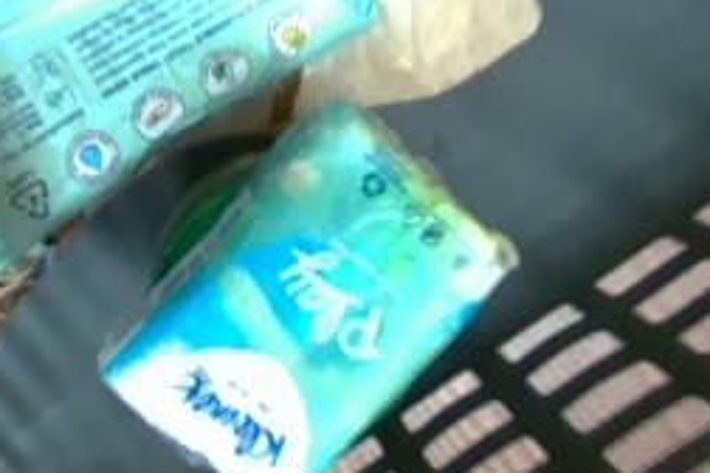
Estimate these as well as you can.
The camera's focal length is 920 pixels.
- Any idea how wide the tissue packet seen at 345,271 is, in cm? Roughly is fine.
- ~5 cm
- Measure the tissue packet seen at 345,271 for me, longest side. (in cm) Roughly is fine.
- ~7 cm
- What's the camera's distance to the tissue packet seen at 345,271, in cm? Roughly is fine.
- ~18 cm
